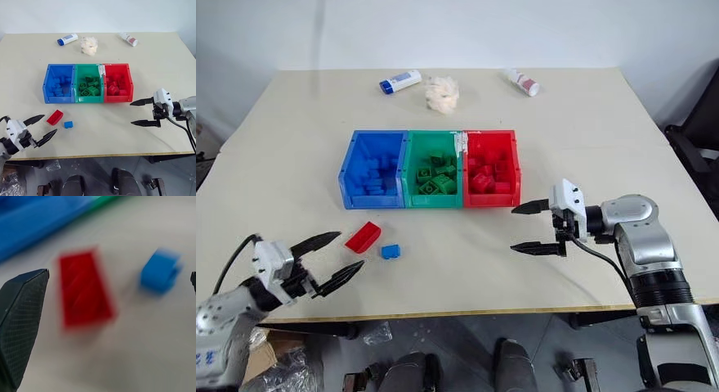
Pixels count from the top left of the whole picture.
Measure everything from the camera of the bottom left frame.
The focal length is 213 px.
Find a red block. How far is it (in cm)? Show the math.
Location: (86, 289)
Endpoints: (60, 291), (107, 287)
Apparent size = √((107 - 60)² + (291 - 287)²) = 47 px
Physical size ≈ 3.1 cm
Distance from the camera = focal length · physical size / apparent size = 213 · 3.1 / 47 = 14.0 cm
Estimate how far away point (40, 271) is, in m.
0.092
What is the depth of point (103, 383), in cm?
10.8
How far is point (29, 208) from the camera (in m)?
0.178
